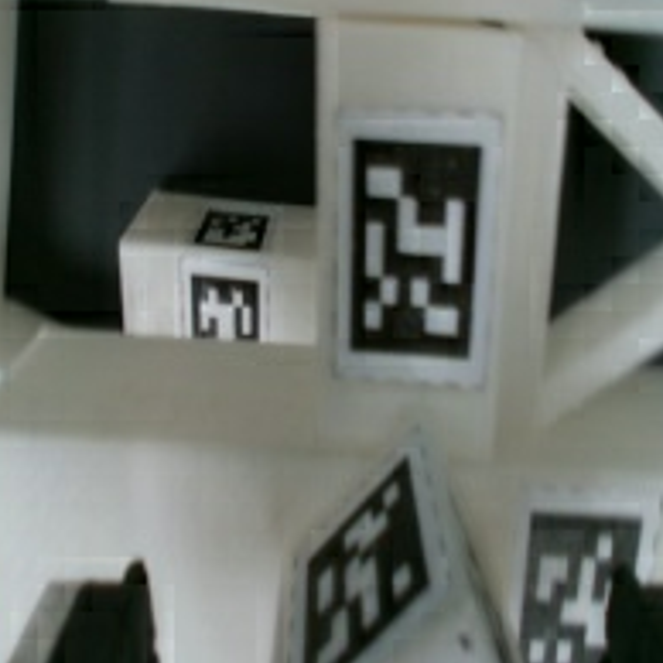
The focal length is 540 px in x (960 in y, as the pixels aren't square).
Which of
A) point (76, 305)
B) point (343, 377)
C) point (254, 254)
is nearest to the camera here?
point (343, 377)

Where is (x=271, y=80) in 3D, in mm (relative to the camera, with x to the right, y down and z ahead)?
(-20, -48, 184)

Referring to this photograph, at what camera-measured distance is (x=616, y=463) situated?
102 millimetres

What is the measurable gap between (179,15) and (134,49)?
16 mm

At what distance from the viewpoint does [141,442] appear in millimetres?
104

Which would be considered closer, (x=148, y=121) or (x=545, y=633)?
(x=545, y=633)

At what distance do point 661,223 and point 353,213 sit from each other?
0.141 m

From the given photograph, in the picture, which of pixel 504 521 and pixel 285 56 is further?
pixel 285 56

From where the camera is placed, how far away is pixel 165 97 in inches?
7.17

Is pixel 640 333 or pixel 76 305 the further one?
pixel 76 305

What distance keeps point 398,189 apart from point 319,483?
0.035m

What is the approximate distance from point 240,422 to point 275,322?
7.8 cm

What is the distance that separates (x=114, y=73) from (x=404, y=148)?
12.7 centimetres

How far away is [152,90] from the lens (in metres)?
0.182

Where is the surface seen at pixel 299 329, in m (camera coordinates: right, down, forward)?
(-0.011, 0.000, 0.185)

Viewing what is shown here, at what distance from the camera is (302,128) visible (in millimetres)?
187

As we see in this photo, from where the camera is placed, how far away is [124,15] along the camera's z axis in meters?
0.180

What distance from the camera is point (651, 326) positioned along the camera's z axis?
104 mm

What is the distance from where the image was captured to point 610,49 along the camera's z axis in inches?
6.82

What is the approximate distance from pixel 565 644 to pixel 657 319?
4.0 cm

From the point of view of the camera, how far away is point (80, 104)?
0.185 meters

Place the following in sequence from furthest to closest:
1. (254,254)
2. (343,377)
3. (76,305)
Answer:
(76,305)
(254,254)
(343,377)

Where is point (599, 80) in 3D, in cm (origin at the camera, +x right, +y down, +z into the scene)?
(4.7, -2.5, 9.4)
